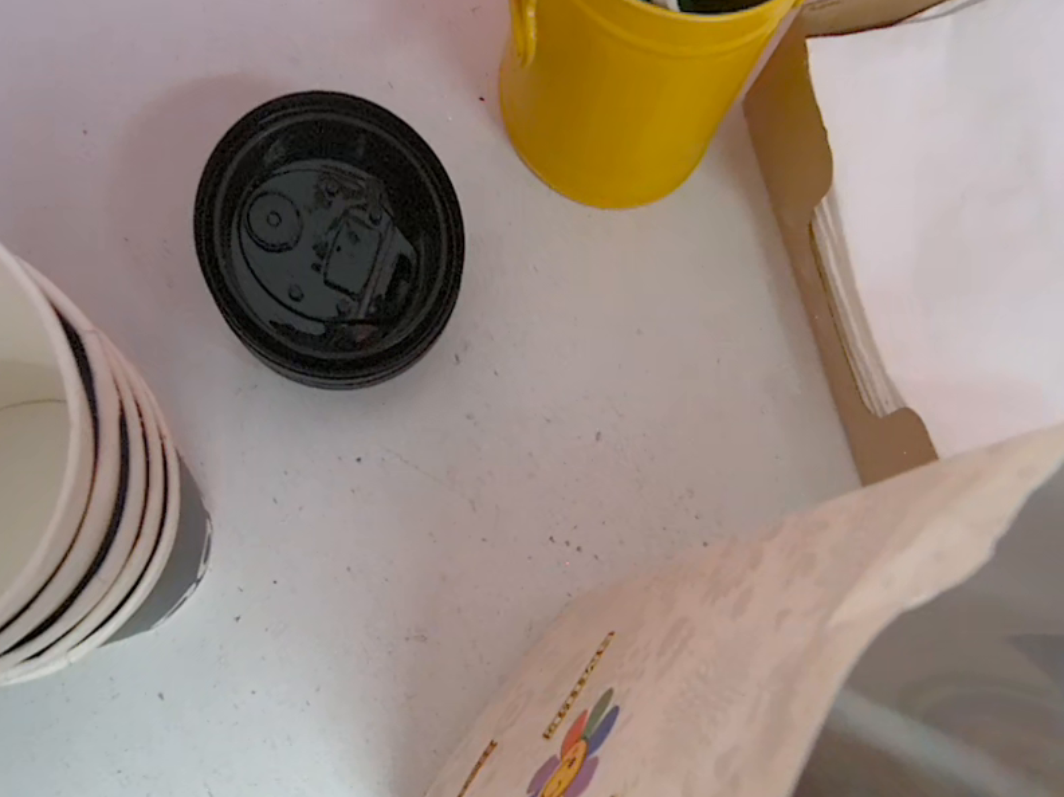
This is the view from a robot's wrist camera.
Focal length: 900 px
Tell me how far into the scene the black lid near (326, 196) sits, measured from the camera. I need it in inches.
~12.7in
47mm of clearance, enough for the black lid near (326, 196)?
No
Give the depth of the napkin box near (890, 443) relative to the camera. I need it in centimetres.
~34.7cm
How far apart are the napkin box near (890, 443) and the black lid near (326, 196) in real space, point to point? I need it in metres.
~0.228m
